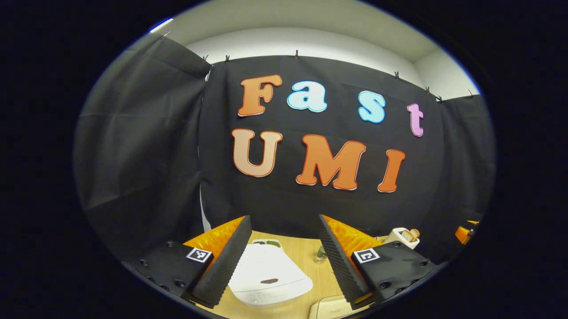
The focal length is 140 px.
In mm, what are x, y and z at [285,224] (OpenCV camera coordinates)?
(9, 338, 597)

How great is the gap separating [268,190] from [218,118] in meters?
0.455

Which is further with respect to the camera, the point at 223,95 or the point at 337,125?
the point at 223,95

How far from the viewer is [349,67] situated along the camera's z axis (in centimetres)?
46.6

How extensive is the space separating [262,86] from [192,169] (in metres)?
0.607

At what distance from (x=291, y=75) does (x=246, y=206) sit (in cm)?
70.5

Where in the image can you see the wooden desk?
[326, 283]

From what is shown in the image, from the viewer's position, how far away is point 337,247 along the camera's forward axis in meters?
0.080

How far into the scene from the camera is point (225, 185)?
669 millimetres

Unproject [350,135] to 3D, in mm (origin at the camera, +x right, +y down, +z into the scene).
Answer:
(260, -113, 501)

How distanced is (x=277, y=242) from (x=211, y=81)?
927 mm

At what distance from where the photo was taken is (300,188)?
56.3 cm

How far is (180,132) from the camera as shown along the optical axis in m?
0.558

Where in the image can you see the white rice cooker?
(270, 275)

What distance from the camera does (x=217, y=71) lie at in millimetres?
563

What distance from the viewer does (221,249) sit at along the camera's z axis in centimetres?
7.6

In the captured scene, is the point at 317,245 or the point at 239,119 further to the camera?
the point at 239,119

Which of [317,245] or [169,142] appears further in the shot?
[169,142]

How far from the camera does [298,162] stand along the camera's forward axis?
0.552 meters
